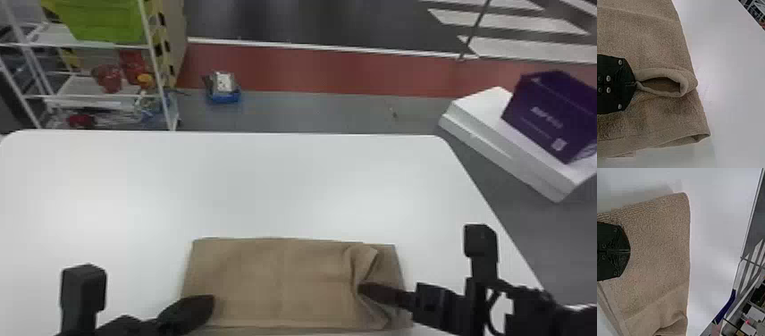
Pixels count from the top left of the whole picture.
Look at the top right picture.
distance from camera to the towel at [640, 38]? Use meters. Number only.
0.25
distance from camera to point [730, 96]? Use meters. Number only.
0.27
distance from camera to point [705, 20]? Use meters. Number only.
0.41
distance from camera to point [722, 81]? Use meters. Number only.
0.29
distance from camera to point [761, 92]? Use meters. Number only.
0.31
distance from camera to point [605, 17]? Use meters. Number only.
0.25
